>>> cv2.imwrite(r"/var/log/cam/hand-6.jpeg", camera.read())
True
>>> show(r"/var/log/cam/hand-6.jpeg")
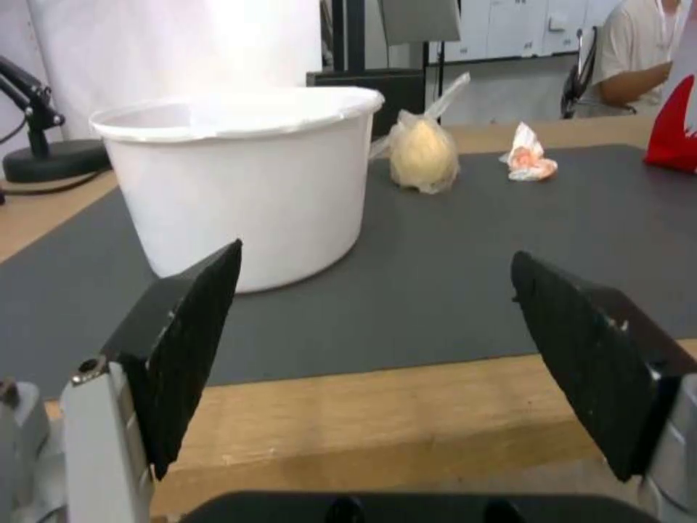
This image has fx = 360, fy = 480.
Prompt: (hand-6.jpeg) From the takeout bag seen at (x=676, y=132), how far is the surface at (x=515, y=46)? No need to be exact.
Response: 276 cm

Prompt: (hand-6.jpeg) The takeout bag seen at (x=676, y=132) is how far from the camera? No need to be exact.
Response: 44 cm

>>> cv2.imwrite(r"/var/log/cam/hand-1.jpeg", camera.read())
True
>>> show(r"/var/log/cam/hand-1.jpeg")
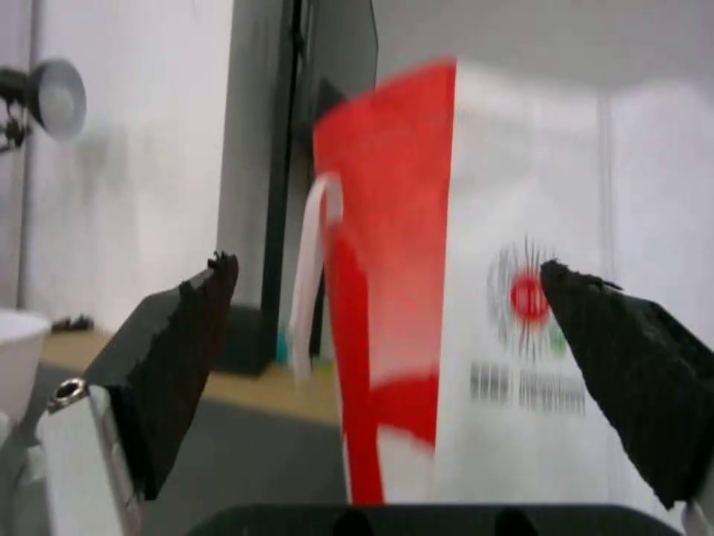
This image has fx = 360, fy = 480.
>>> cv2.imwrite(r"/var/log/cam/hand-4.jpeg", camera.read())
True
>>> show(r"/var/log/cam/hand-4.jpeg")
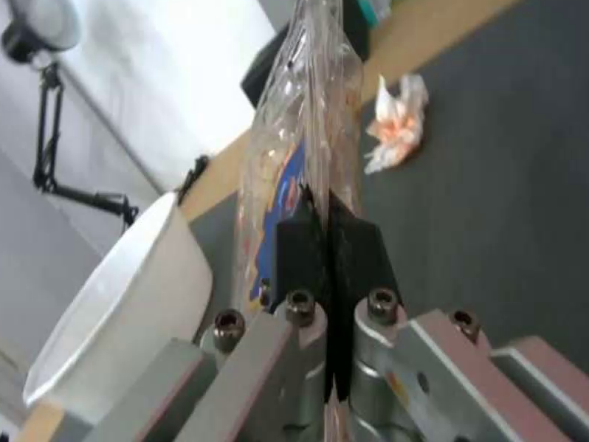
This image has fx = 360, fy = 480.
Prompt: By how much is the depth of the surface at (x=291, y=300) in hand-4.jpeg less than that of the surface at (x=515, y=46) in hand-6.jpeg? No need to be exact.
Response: 267 cm

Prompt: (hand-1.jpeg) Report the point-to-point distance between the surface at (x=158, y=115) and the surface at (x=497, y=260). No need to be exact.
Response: 95 cm

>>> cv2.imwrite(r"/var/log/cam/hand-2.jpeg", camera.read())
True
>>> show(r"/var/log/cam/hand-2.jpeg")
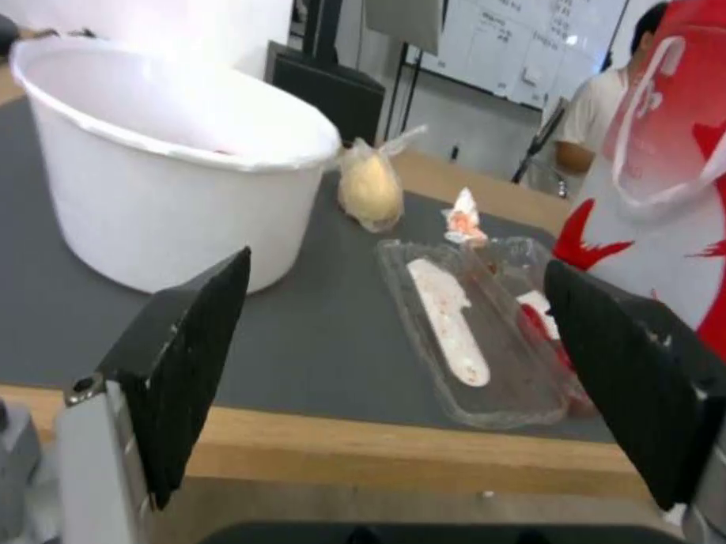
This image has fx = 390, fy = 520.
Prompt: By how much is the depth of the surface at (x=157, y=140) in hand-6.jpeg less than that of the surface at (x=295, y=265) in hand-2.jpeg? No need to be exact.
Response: 16 cm

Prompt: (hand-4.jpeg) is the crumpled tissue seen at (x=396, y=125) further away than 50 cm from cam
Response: no

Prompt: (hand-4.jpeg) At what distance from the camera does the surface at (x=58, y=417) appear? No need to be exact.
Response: 53 cm

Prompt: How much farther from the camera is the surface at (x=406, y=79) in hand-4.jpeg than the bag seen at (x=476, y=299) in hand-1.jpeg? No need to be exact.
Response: 16 cm

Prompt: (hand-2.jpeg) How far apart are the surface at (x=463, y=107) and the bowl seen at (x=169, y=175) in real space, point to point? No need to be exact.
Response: 326 cm

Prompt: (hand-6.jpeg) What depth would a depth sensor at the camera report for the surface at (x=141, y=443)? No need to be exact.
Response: 8 cm

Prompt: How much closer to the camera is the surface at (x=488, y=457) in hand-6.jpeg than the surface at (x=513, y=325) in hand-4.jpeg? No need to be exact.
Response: 3 cm

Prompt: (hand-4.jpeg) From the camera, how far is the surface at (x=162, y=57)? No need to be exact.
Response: 83 cm

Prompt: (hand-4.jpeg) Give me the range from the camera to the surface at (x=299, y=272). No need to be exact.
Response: 11 cm

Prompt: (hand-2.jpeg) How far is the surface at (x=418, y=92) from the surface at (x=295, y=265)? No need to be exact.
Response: 295 cm

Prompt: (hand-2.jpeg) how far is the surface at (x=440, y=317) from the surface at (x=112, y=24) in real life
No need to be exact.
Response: 73 cm

